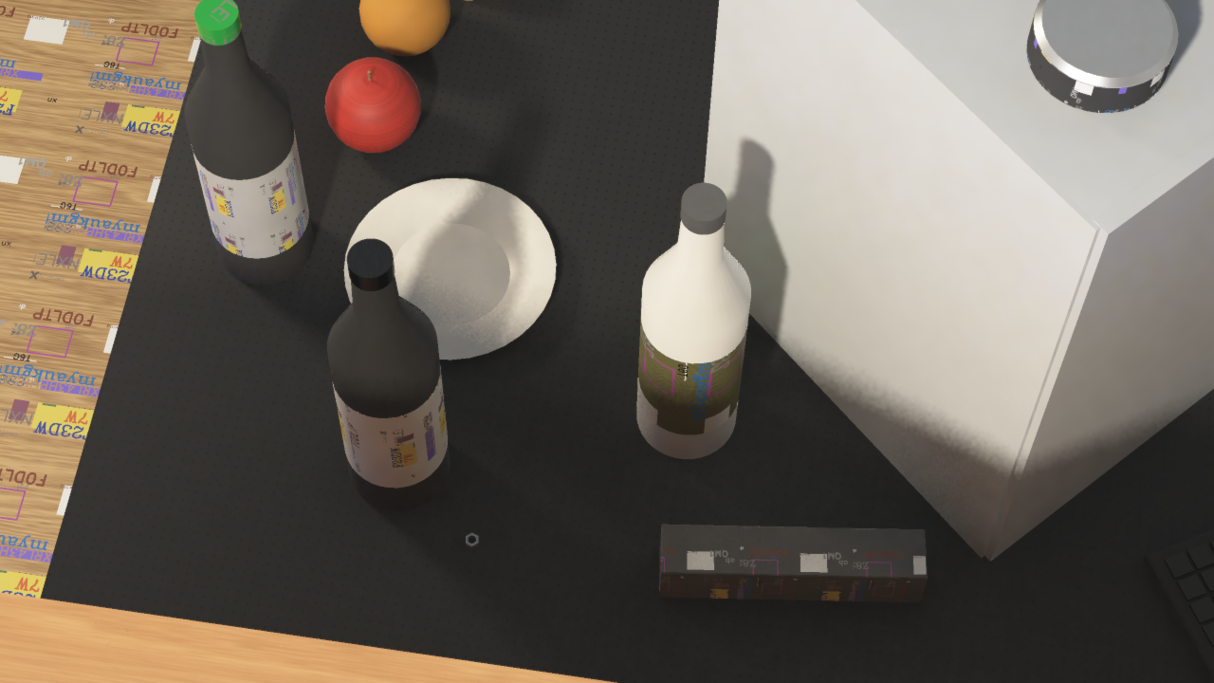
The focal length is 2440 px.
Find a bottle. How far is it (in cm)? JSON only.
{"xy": [247, 156], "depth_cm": 175.4}
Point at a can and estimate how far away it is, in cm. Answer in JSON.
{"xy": [1102, 51], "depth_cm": 142.2}
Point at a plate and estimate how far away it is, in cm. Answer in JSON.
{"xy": [465, 261], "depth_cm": 191.8}
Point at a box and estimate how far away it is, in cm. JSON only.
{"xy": [792, 563], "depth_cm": 175.0}
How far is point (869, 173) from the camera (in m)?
1.598
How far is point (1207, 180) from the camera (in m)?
1.455
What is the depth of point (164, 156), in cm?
276.9
